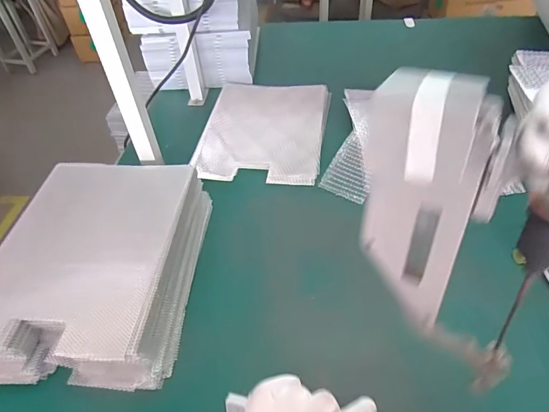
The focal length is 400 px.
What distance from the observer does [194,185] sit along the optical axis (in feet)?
2.23

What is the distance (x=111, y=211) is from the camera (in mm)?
682

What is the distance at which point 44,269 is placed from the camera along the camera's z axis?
0.61 metres

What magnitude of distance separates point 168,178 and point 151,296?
258 millimetres

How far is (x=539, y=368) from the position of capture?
0.54m

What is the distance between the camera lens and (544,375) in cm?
53.7

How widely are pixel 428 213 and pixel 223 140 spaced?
0.64 metres

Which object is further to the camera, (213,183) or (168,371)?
(213,183)

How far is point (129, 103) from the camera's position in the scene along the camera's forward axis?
0.64 metres

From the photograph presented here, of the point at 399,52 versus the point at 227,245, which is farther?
the point at 399,52

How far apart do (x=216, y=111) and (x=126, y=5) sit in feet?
0.94

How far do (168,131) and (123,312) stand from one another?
416 millimetres

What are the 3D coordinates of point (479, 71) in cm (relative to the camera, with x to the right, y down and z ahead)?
(59.9, -39.5, 117.9)

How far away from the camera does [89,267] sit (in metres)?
0.66

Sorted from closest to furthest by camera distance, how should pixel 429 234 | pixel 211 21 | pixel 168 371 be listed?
1. pixel 429 234
2. pixel 168 371
3. pixel 211 21

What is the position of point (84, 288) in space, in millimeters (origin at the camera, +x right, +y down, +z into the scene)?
(-306, 134, 650)

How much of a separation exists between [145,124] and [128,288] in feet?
0.91

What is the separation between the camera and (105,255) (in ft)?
2.21

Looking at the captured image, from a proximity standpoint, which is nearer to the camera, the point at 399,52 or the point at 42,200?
the point at 42,200

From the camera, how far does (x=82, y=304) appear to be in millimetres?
643

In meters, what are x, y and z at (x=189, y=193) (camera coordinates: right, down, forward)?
(-0.140, -0.021, 0.660)

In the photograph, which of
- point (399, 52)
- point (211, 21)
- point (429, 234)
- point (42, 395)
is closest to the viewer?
point (429, 234)

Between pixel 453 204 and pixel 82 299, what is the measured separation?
593mm
